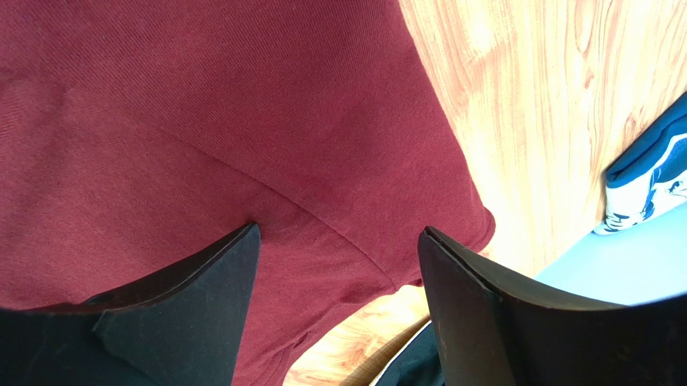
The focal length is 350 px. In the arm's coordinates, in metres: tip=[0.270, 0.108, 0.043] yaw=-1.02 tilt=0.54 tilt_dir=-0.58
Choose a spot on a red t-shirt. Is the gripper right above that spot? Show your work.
Red t-shirt: at (206, 116)
Where the gripper would land: (319, 208)
Offset right in the image ≈ -0.038 m
Offset up in the image ≈ 0.054 m
Image right, in the arm's axes = (cos(yaw), sin(yaw)) = (cos(-1.02), sin(-1.02)) = (0.523, -0.852)
Image up, in the arm's axes = (-sin(yaw), cos(yaw)) = (0.852, 0.523)
Move = offset right × image right + offset up × image up = -0.038 × (0.523, -0.852) + 0.054 × (0.852, 0.523) = (0.026, 0.061) m
Goal = tip + move = (0.270, 0.108) + (0.026, 0.061) = (0.296, 0.169) m
Length of the move = √(0.026² + 0.061²) = 0.066 m
Lined up (within 0.02 m)? 0.066 ≥ 0.02, so no
